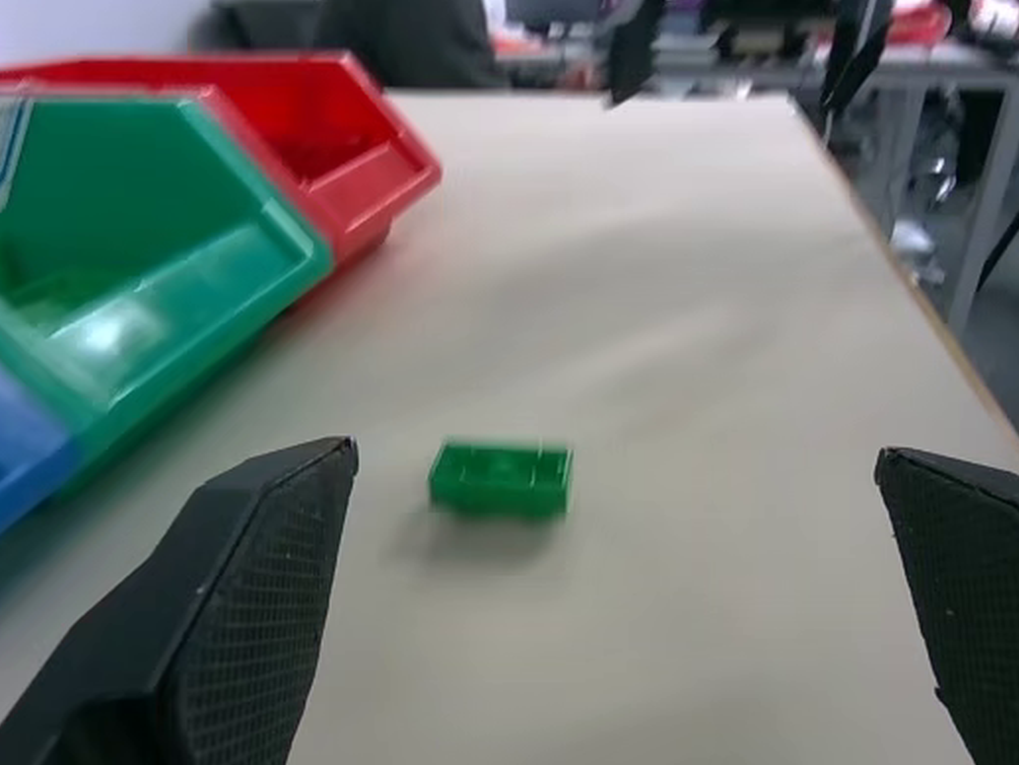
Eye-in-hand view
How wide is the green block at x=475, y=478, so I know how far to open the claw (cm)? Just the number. 1.7
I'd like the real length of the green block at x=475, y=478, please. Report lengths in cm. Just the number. 3.3
